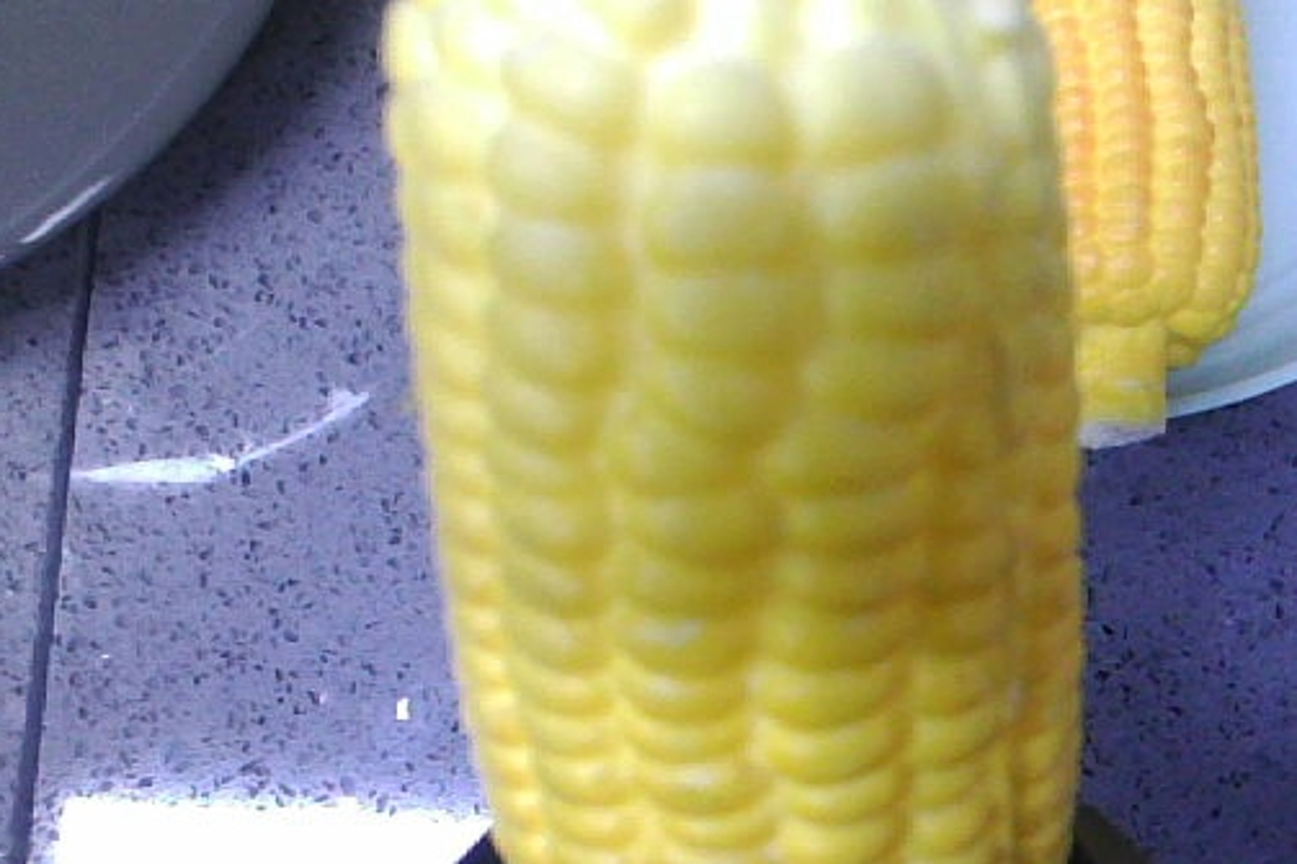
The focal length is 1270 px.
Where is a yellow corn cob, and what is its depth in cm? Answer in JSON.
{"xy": [738, 251], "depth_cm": 6.6}
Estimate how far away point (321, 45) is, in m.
0.253
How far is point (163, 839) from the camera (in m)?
0.239
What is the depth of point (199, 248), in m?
0.249
